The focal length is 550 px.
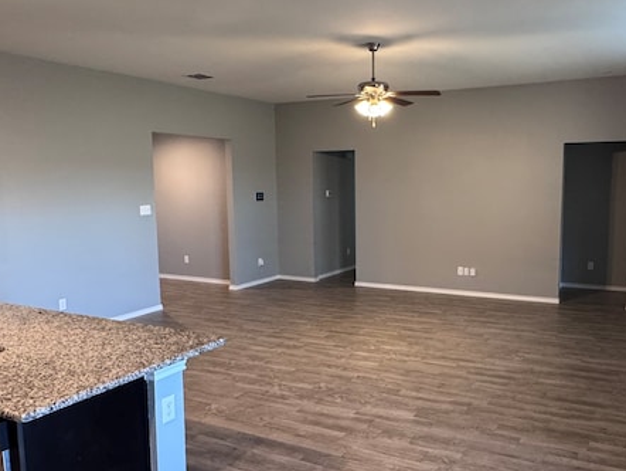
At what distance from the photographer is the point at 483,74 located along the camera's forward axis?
6.11 m

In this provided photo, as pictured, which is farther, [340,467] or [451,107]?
[451,107]

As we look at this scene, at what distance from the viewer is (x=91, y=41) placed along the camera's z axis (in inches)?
192

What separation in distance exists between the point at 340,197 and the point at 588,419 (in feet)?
20.6

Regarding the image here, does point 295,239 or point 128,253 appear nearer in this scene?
point 128,253

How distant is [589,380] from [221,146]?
236 inches

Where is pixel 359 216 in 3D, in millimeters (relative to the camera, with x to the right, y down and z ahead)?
(691, -282, 8197)

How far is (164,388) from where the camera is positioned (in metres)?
2.46

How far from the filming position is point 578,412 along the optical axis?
3.64m

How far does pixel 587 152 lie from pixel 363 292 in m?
3.70

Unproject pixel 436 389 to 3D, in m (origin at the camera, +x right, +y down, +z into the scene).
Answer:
(0.95, 1.18, 4.16)

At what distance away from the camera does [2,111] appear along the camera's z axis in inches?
208

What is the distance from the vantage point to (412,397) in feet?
13.2

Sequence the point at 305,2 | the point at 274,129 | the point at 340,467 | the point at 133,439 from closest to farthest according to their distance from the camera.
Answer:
the point at 133,439 → the point at 340,467 → the point at 305,2 → the point at 274,129

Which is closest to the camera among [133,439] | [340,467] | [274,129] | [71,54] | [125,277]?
[133,439]

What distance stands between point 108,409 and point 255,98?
254 inches

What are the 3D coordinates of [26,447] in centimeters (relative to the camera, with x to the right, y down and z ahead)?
(-99, 74, 201)

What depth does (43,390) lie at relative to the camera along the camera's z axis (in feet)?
6.63

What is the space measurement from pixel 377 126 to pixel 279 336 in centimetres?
361

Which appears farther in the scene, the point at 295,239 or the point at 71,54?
the point at 295,239

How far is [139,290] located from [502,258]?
456 cm

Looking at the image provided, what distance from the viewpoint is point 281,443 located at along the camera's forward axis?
3400 mm

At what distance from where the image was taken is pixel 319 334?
19.1 ft
